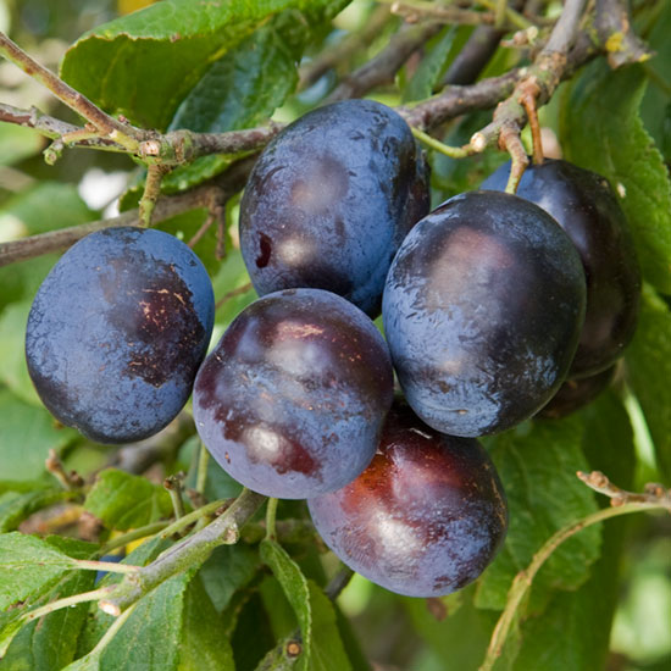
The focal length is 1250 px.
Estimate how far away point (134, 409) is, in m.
0.25
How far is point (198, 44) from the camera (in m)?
0.33
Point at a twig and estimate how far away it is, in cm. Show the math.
Position in the image: (183, 554)
Opposite edges: (104, 610), (264, 497)
Size in the image = sqrt((264 - 104)^2 + (610 - 497)^2) = 196 px
True size ≈ 3.9 cm
Distance from the camera = focal length * true size / size in the image = 1250 * 3.9 / 196 = 24.9 cm
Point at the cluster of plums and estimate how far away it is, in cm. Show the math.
Position in the image: (328, 354)
Opposite edges: (31, 359), (636, 315)
Size in the image = sqrt((636 - 31)^2 + (359 - 315)^2) = 607 px
True size ≈ 12.2 cm
Distance from the camera = focal length * true size / size in the image = 1250 * 12.2 / 607 = 25.1 cm
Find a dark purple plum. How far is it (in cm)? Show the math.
Position in the image: (482, 311)
Opposite edges: (462, 433), (504, 194)
Size in the image = sqrt((504 - 462)^2 + (433 - 194)^2) = 243 px
True size ≈ 4.6 cm
Distance from the camera = focal length * true size / size in the image = 1250 * 4.6 / 243 = 23.7 cm
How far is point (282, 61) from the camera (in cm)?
34.8
